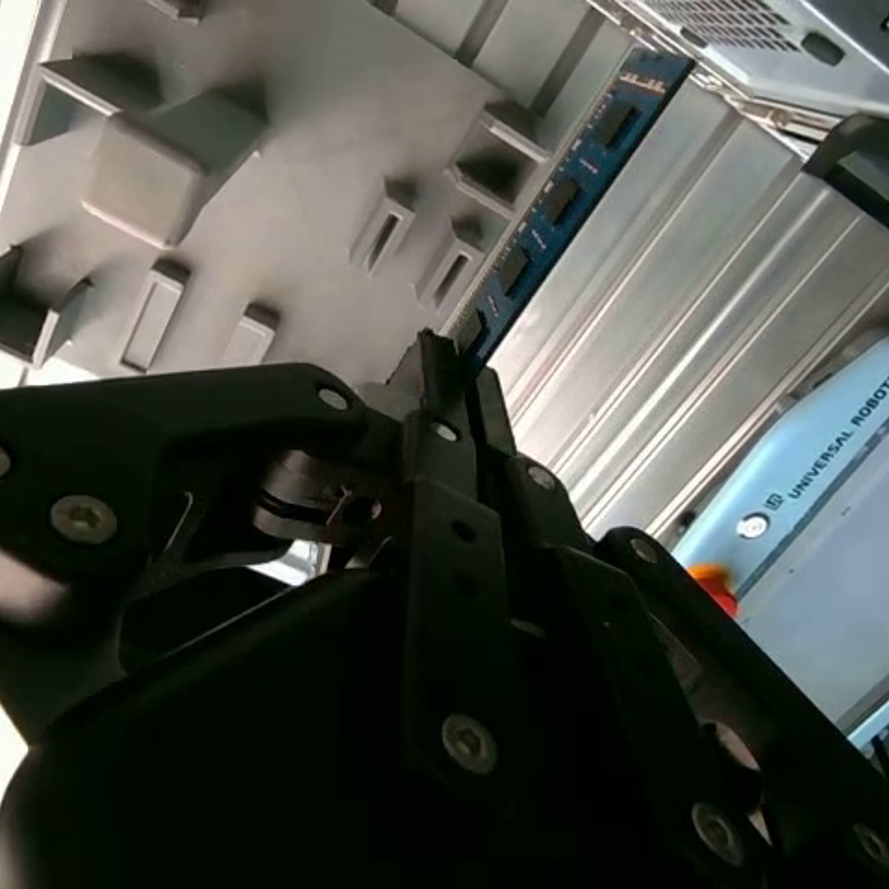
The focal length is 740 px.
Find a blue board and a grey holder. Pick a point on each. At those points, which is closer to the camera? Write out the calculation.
Blue board: pixel (647, 82), depth ~ 14.0 cm
Grey holder: pixel (25, 325), depth ~ 34.9 cm
Compare the depths: 14.0 < 34.9
Closer to the camera: blue board
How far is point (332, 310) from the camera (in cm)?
36.4
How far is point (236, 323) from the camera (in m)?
0.37
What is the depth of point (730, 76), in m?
0.27
